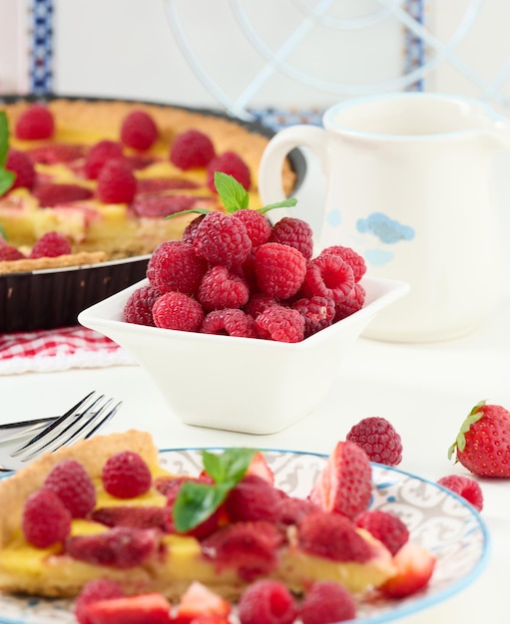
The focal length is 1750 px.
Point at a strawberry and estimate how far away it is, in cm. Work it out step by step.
Pixel: (344, 481)
Edges: (335, 510), (354, 444)
Apparent size = √((354 − 335)² + (510 − 444)²) = 69 px
Real size ≈ 2.1 cm
Depth = focal length × real size / apparent size = 1750 × 2.1 / 69 = 53.3 cm
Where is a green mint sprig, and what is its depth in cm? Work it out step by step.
Pixel: (235, 197)
Edges: (169, 214), (296, 199)
Apparent size = √((296 − 169)² + (214 − 199)²) = 128 px
Real size ≈ 4.8 cm
Depth = focal length × real size / apparent size = 1750 × 4.8 / 128 = 65.6 cm
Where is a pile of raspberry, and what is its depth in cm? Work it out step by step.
Pixel: (248, 280)
Edges: (130, 296), (363, 274)
Apparent size = √((363 − 130)² + (296 − 274)²) = 234 px
Real size ≈ 8.3 cm
Depth = focal length × real size / apparent size = 1750 × 8.3 / 234 = 62.1 cm
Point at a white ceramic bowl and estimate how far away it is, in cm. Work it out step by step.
Pixel: (240, 364)
Edges: (84, 325), (338, 364)
Apparent size = √((338 − 84)² + (364 − 325)²) = 257 px
Real size ≈ 9.2 cm
Depth = focal length × real size / apparent size = 1750 × 9.2 / 257 = 62.6 cm
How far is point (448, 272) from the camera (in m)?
0.720
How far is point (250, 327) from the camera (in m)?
0.615
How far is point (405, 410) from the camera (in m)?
0.667
